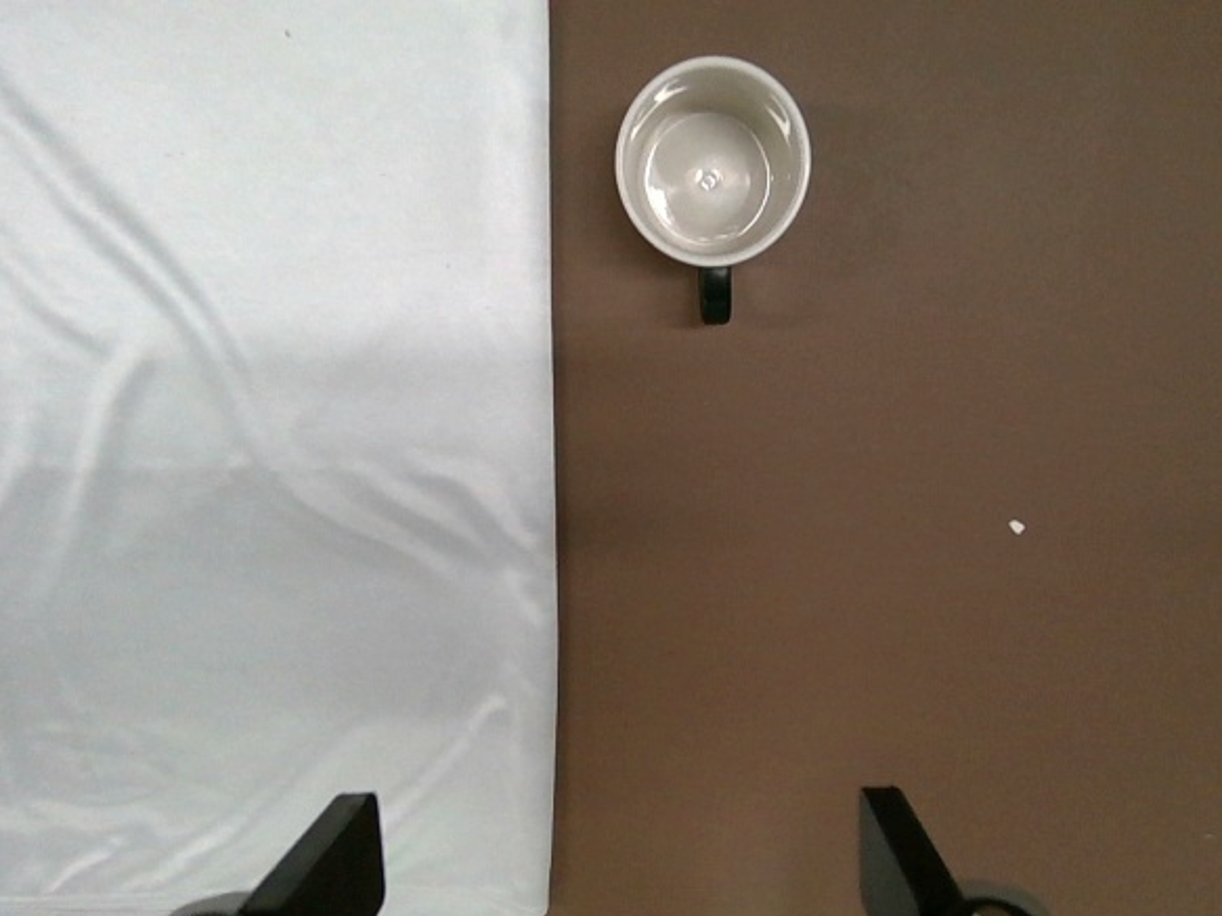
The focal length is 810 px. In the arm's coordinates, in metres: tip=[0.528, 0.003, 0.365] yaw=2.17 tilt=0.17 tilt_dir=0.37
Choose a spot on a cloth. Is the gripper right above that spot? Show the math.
Cloth: pixel (277, 403)
Spot straight below the gripper: (675, 441)
Error right in the picture ≈ -0.252 m
Error up in the picture ≈ 0.027 m
Picture right, in the arm's axes = (cos(yaw), sin(yaw)) = (cos(2.17), sin(2.17)) = (-0.564, 0.826)
Picture up, in the arm's axes = (-sin(yaw), cos(yaw)) = (-0.826, -0.564)
Move = error right * picture right + error up * picture up = -0.252 * (-0.564, 0.826) + 0.027 * (-0.826, -0.564) = (0.120, -0.223) m
Goal = tip + move = (0.528, 0.003) + (0.120, -0.223) = (0.648, -0.220) m
Length of the move = sqrt(0.120^2 + (-0.223)^2) = 0.253 m
Lined up (within 0.02 m)? 0.253 >= 0.02, so no
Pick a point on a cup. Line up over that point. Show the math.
Cup: pixel (715, 141)
Spot straight below the gripper: (675, 441)
Error right in the picture ≈ 0.025 m
Error up in the picture ≈ 0.175 m
Picture right, in the arm's axes = (cos(yaw), sin(yaw)) = (cos(2.17), sin(2.17)) = (-0.564, 0.826)
Picture up, in the arm's axes = (-sin(yaw), cos(yaw)) = (-0.826, -0.564)
Move = error right * picture right + error up * picture up = 0.025 * (-0.564, 0.826) + 0.175 * (-0.826, -0.564) = (-0.159, -0.078) m
Goal = tip + move = (0.528, 0.003) + (-0.159, -0.078) = (0.369, -0.075) m
Length of the move = sqrt((-0.159)^2 + (-0.078)^2) = 0.177 m
Lined up before moving (within 0.02 m)? 0.177 >= 0.02, so no
